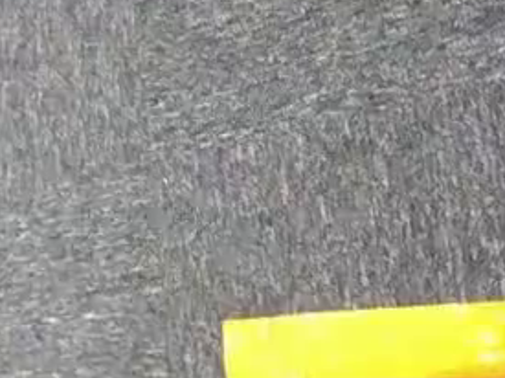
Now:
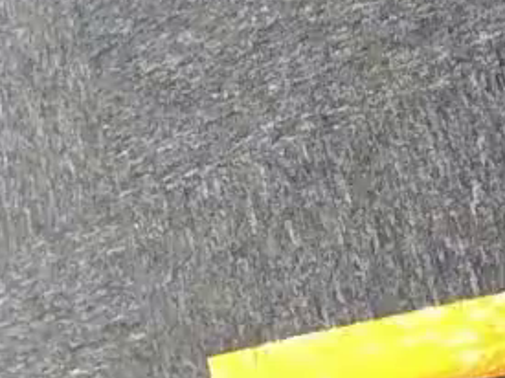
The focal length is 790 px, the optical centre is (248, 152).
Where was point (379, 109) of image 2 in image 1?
[429, 95]
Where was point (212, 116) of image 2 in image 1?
[255, 79]
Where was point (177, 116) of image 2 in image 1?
[218, 74]
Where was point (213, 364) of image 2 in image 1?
[227, 328]
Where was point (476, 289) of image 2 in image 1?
out of view
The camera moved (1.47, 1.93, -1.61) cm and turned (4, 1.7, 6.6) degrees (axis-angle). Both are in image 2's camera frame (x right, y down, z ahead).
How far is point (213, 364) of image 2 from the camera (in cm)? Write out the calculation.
Match in image 1: (227, 328)
Lens distortion: small
Corrected for the turn = (227, 328) rotated by (-4, -1.7, -6.6) degrees = (227, 390)
Disparity in y = 390 - 364 = 26 px
Pixels from centre = 390 - 152 = 238 px
Depth = (focal length · move down - pixels from centre · move ahead) / disparity = (790 · 1.93 - 238 · (-1.61)) / 26 = (1524.7 - (-383.18)) / 26 = 1907.88 / 26 = 73.4 cm
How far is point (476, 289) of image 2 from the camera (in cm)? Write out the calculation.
Match in image 1: out of view, so can't triangulate
Depth ≈ 60.3 cm
